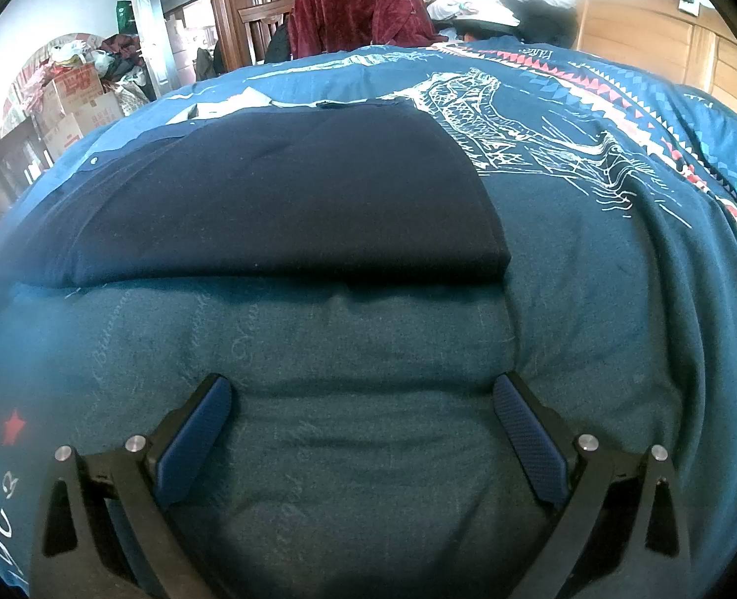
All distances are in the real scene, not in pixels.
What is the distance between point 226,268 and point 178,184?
0.288ft

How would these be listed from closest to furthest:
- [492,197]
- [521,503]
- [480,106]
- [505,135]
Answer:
[521,503] < [492,197] < [505,135] < [480,106]

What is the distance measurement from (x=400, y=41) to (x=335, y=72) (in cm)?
88.8

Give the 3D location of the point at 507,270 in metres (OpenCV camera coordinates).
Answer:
(0.057, -0.012, 0.115)

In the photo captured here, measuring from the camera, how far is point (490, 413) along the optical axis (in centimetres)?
9.0

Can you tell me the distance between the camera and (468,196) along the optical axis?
0.13 meters

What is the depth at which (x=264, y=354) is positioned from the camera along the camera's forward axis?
10.3 cm

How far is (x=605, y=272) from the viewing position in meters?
0.11

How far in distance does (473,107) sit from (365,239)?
233 mm

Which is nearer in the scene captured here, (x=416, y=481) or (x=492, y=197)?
(x=416, y=481)

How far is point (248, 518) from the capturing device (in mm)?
67

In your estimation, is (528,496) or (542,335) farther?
(542,335)

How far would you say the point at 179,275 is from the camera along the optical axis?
11.7 cm

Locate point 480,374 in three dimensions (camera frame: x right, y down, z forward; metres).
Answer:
(0.038, 0.026, 0.096)

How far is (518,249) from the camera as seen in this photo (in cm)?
12.0

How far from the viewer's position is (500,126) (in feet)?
0.68

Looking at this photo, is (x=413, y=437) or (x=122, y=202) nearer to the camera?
(x=413, y=437)

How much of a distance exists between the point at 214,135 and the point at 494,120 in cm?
23.4

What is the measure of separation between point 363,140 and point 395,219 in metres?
0.08

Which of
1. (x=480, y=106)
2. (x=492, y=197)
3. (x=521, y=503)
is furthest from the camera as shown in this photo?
(x=480, y=106)

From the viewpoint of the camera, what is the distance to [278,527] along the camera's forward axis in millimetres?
65

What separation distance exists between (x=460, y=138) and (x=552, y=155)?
0.228 ft

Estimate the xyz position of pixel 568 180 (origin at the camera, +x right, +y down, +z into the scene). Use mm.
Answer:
(124, -73, 148)
